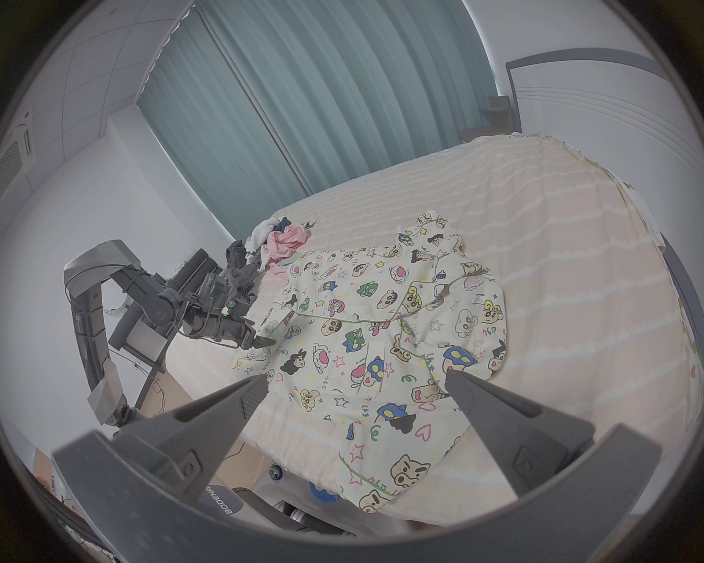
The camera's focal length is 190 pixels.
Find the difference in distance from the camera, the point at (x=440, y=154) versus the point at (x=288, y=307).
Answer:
about 357 millimetres
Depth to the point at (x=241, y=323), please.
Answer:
about 370 millimetres
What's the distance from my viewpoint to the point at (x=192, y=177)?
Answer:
about 1794 millimetres
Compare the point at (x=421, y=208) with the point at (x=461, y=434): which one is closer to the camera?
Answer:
the point at (x=461, y=434)
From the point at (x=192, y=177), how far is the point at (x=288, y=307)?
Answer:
about 2680 millimetres
